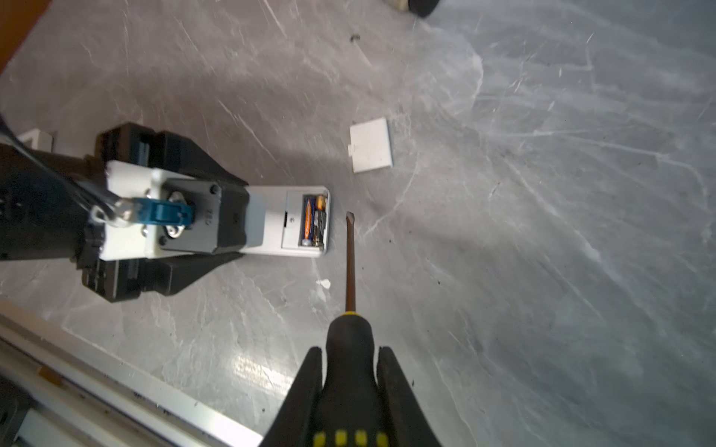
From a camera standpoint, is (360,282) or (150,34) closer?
(360,282)

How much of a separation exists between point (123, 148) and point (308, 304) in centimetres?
16.7

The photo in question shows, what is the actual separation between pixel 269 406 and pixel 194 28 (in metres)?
0.456

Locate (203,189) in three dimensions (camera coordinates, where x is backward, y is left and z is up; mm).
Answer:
(-110, 64, 11)

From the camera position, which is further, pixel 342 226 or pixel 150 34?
pixel 150 34

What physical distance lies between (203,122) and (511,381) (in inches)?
15.29

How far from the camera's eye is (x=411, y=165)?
0.796 feet

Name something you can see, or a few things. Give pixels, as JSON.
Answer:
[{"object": "screwdriver", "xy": [351, 263]}]

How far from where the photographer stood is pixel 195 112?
0.313 metres

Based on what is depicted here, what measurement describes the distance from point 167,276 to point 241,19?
34.3cm

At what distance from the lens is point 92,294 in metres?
0.268

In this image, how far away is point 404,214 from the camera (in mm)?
231

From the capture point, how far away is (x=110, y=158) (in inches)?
6.46

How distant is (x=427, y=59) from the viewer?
0.273 meters

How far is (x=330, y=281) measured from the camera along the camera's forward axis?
0.226 metres

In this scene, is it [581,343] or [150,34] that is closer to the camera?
[581,343]

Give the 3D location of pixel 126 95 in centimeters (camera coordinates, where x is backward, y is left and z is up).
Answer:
(-34.6, 30.8, 15.6)

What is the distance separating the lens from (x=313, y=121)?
0.277m
